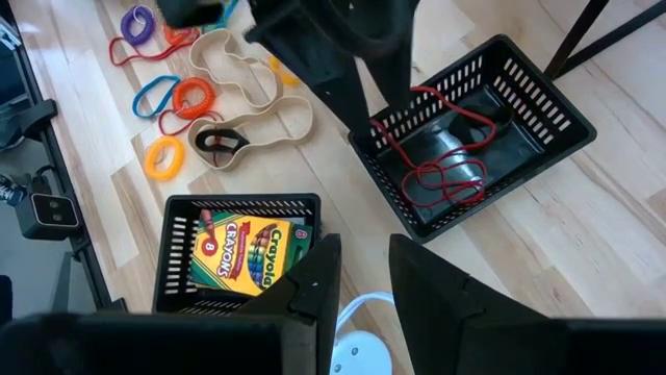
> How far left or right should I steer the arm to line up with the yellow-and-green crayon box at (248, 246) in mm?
91 mm left
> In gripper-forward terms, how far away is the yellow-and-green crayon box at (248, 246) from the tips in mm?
180 mm
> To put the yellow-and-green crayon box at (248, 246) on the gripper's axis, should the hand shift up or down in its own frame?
down
